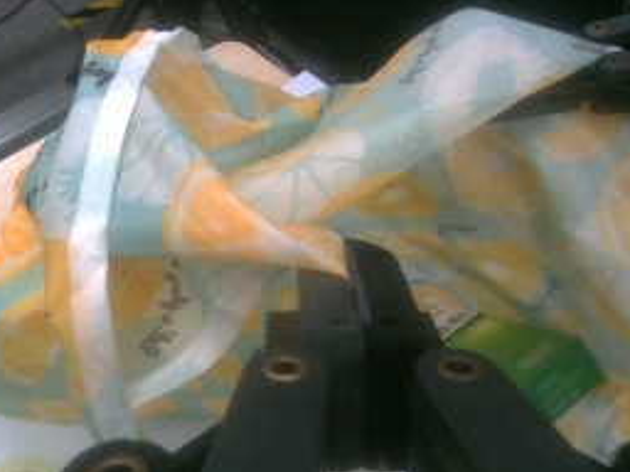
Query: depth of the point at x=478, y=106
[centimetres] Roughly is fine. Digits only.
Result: 16
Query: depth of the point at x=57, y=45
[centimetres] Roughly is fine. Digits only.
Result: 145
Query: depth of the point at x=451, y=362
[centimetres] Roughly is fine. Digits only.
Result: 7
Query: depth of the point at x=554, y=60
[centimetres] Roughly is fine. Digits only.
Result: 18
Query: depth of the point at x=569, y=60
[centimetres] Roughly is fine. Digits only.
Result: 18
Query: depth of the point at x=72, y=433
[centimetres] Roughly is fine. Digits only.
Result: 33
